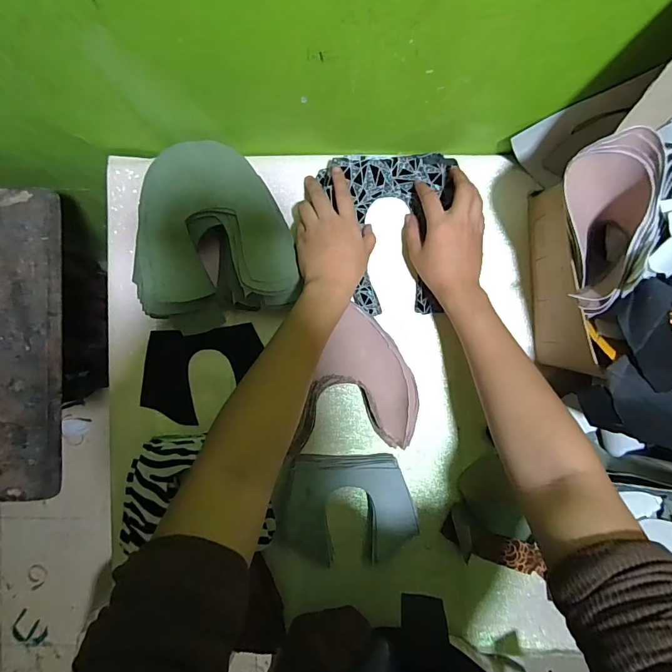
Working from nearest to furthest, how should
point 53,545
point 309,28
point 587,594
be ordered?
point 587,594 < point 309,28 < point 53,545

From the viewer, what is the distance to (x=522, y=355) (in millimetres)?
382

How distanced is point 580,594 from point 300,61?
434 millimetres

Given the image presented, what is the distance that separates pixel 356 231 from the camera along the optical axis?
42.9 centimetres

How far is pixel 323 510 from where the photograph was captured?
0.475 metres

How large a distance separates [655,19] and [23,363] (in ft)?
2.277

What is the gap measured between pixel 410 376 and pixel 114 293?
364 millimetres

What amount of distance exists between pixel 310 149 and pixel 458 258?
8.50 inches

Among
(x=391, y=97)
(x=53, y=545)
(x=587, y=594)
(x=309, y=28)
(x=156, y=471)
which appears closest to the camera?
(x=587, y=594)

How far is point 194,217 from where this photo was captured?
43.3 cm

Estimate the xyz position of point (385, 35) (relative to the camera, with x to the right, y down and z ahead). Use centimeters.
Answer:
(3.6, -21.8, 28.9)

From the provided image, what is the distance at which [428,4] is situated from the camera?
261 millimetres

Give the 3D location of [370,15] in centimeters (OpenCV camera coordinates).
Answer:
(2.3, -21.8, 27.2)

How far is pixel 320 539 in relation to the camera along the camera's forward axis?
467 millimetres

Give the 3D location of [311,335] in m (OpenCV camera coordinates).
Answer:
(-0.023, 0.000, 0.376)

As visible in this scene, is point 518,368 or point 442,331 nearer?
point 518,368

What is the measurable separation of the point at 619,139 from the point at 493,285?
20.1 cm

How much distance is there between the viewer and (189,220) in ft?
1.420

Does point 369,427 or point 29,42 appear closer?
point 29,42

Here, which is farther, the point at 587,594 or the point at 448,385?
the point at 448,385

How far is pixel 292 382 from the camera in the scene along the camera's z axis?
35.6 cm

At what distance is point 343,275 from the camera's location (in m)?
0.405

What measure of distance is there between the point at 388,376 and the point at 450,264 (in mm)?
140
